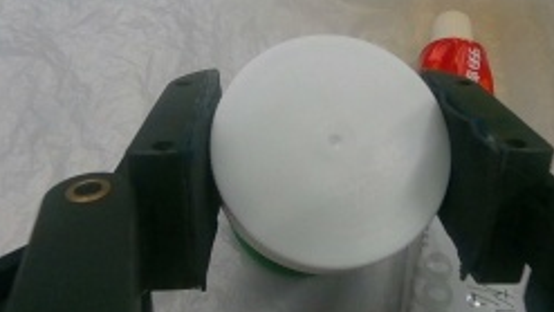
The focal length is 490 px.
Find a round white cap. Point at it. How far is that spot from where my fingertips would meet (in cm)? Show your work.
Where the fingertips would meet: pixel (316, 120), depth ≈ 10.8 cm
Round white cap: pixel (330, 138), depth ≈ 7.6 cm
Ahead = object depth − fingertip depth = 7.6 − 10.8 = -3.2 cm
Right of the fingertips ≈ 0.1 cm
Down from the fingertips ≈ 0.4 cm
Straight-line distance = √(ahead² + right² + down²) = √((-3.2)² + 0.1² + 0.4²) = 3.2 cm
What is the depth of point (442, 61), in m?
0.15
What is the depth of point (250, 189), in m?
0.08
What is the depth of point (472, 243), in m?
0.07
